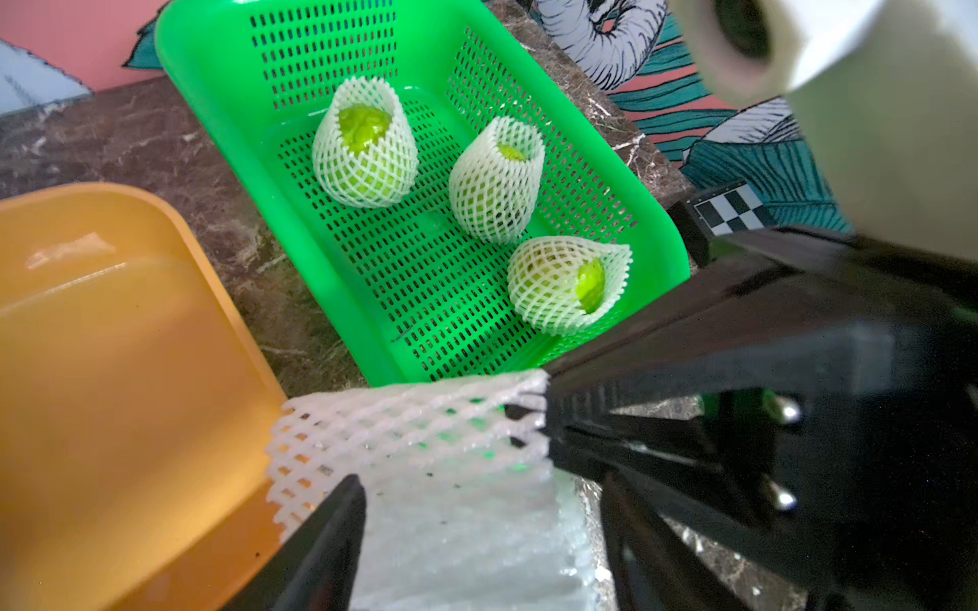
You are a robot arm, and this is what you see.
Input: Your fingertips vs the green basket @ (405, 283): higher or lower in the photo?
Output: lower
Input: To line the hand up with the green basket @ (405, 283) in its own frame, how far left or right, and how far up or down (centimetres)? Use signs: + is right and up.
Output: [-6.4, -3.7]
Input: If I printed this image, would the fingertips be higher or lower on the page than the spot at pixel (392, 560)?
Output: higher
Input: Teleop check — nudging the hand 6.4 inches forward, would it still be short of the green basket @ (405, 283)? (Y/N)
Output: Y
